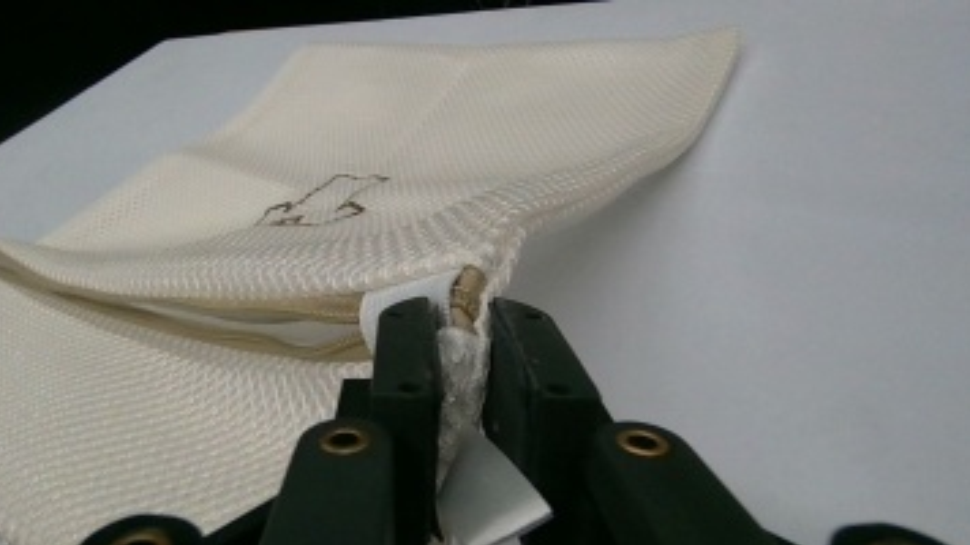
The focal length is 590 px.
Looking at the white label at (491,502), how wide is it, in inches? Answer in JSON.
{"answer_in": 0.5}
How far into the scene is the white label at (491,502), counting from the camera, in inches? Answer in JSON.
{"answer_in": 3.1}
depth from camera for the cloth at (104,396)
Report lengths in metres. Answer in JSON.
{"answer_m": 0.191}
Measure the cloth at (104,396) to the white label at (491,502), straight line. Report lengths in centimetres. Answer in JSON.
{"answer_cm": 15.7}
